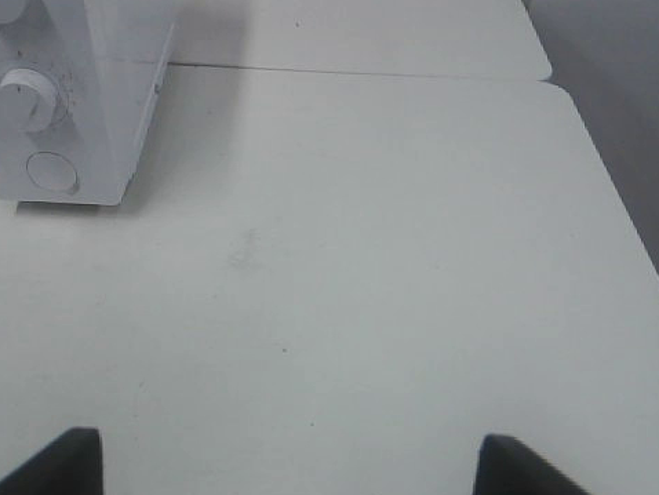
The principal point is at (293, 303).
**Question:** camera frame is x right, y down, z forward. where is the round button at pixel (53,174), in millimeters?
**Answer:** (-172, -90, 493)

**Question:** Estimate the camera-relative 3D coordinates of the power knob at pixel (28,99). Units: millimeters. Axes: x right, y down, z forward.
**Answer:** (-166, -125, 433)

